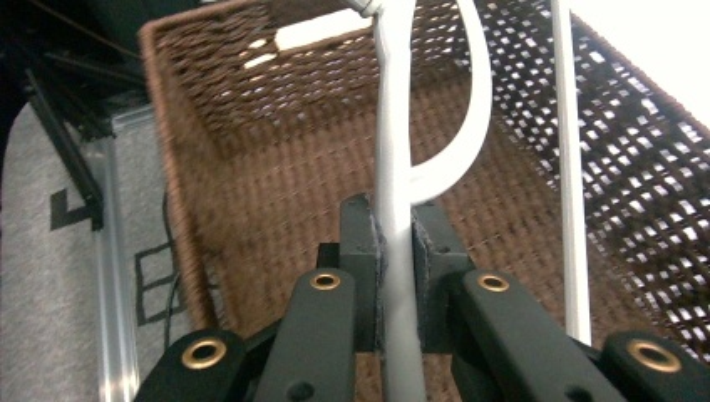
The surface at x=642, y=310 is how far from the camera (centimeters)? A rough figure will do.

Close to 26 cm.

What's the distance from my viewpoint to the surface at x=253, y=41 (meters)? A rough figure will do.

I'd estimate 0.28 m.

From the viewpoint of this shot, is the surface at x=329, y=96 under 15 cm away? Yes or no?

No.

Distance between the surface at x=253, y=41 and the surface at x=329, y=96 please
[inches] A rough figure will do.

Roughly 4 in in a straight line.

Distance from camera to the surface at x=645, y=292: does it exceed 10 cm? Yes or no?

Yes.

